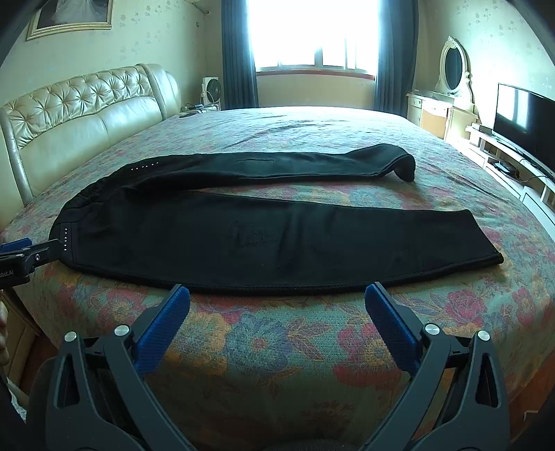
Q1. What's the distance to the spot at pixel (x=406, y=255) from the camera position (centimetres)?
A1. approx. 21.4 centimetres

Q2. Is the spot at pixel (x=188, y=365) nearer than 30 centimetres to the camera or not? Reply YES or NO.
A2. YES

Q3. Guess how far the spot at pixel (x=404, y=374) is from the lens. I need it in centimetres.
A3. approx. 11.5 centimetres

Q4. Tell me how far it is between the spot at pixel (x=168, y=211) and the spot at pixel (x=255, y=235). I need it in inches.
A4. approx. 5.8 inches

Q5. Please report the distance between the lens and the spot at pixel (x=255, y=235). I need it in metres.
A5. approx. 0.257 metres

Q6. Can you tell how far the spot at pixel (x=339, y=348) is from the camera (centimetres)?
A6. approx. 14.2 centimetres

